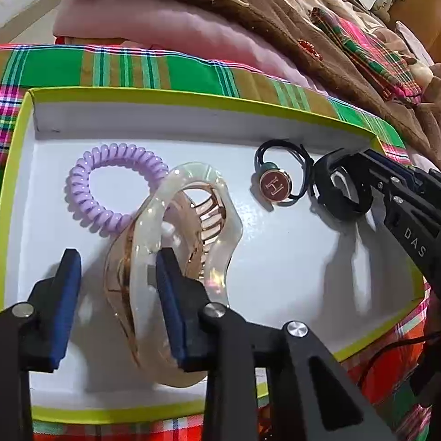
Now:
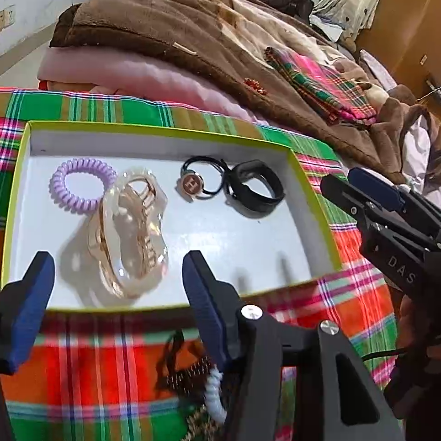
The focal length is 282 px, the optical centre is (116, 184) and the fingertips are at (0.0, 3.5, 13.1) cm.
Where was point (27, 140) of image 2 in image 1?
[28, 116]
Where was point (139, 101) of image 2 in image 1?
[189, 59]
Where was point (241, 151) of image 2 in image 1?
[319, 134]
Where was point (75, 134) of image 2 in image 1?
[101, 106]
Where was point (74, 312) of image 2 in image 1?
[104, 423]
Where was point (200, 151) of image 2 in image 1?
[276, 132]
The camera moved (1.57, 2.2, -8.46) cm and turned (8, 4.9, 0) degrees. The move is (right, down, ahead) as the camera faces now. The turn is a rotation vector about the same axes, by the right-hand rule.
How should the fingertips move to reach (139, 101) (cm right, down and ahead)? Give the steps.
In image 1: (189, 59)
Lens distortion: too large to triangulate
Depth ≈ 31.0 cm
Right of the camera ≈ 2.6 cm
Down from the camera ≈ -9.4 cm
From the fingertips = (right, down, depth) − fingertips = (2.6, -9.4, 31.0) − (0.0, 3.5, 13.1) = (2.6, -12.9, 17.9) cm
Between the fingers? no
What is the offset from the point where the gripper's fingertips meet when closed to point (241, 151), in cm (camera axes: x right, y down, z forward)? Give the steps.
In image 1: (319, 134)
Lens distortion: too large to triangulate
Depth ≈ 27.5 cm
Right of the camera ≈ 13.1 cm
Down from the camera ≈ -3.4 cm
From the fingertips = (right, down, depth) − fingertips = (13.1, -3.4, 27.5) − (0.0, 3.5, 13.1) = (13.1, -6.9, 14.4) cm
Between the fingers? no
